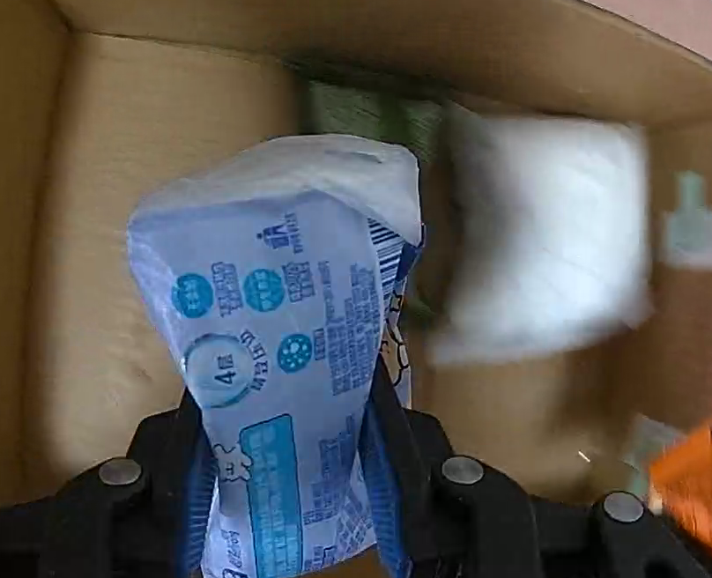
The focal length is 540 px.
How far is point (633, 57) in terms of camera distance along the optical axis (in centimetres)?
19.3

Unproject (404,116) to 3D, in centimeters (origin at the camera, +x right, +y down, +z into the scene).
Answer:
(2.2, -7.3, 22.2)

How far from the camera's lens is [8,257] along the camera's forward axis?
19.6 cm

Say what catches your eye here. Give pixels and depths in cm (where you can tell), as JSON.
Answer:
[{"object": "green packet", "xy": [368, 107], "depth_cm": 21.9}, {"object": "white soft pack", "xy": [537, 234], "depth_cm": 22.1}, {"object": "pale blue tissue pack", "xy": [282, 332], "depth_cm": 9.2}, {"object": "orange packet", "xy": [708, 480]}]

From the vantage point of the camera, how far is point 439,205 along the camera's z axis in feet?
0.843

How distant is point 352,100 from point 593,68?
0.365 feet

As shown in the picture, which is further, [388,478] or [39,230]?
[39,230]

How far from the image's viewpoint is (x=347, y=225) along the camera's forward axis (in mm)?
99

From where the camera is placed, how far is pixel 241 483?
9.7 cm

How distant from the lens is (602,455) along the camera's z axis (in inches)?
11.84

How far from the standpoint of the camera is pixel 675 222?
264 millimetres

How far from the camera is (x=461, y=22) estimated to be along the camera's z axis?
18.8 centimetres

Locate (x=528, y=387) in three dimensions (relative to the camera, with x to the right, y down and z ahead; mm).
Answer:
(99, 57, 295)

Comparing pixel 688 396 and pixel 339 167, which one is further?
pixel 688 396

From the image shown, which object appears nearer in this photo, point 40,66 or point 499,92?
point 40,66

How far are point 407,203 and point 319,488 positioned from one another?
0.199ft

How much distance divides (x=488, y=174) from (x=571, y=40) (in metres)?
0.068

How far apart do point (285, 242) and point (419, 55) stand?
0.167 m
